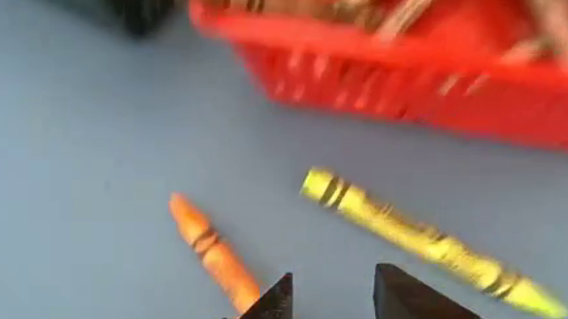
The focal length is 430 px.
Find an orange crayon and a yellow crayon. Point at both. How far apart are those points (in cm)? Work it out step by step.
Orange crayon: at (223, 265), depth ≈ 14.3 cm
Yellow crayon: at (416, 236), depth ≈ 14.2 cm
Offset across the image ≈ 6.5 cm
Depth offset = 14.3 - 14.2 = 0.1 cm
Total distance = √(offset across the image² + depth offset²) = √(6.5² + 0.1²) = 6.5 cm
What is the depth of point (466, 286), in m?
0.142
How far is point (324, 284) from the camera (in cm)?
14.4
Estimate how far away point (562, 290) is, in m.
0.141
